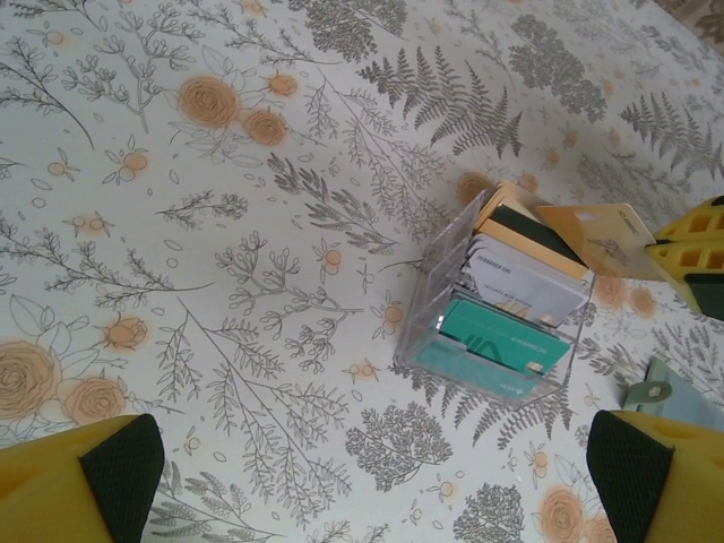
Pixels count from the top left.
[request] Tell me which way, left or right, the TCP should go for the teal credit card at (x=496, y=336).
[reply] right
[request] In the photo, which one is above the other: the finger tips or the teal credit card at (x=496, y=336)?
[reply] the teal credit card at (x=496, y=336)
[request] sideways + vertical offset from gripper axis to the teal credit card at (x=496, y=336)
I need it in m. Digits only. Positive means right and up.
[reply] 0.081, -0.088
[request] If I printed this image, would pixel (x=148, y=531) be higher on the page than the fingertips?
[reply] no
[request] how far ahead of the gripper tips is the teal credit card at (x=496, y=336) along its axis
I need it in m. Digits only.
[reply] 0.166
